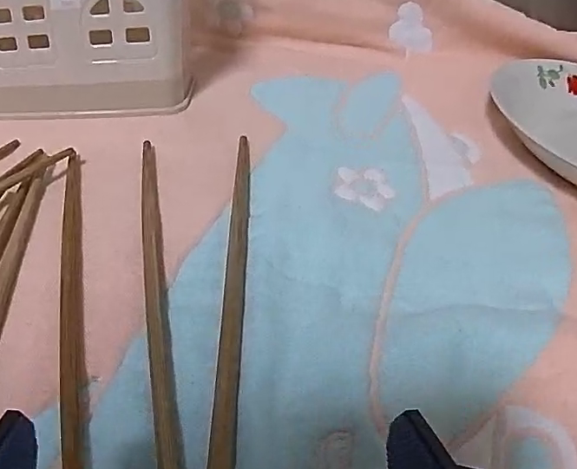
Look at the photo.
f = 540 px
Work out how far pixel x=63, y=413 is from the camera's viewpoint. 6.2 in.
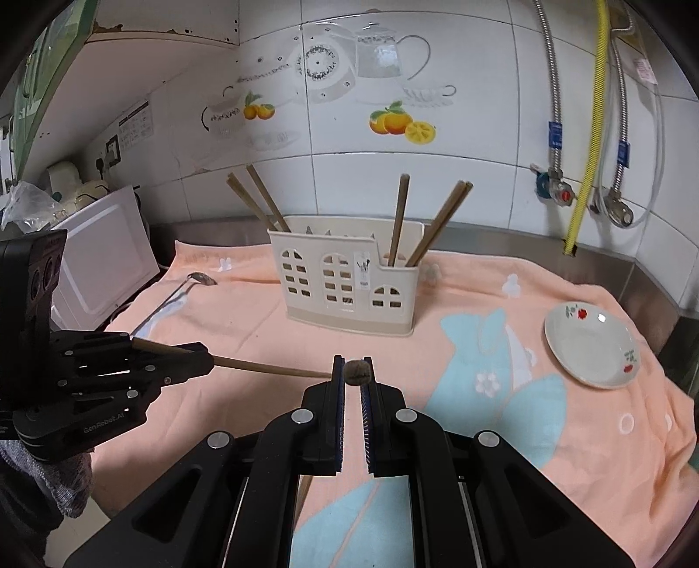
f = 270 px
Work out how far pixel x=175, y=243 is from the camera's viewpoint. 21.4 in.
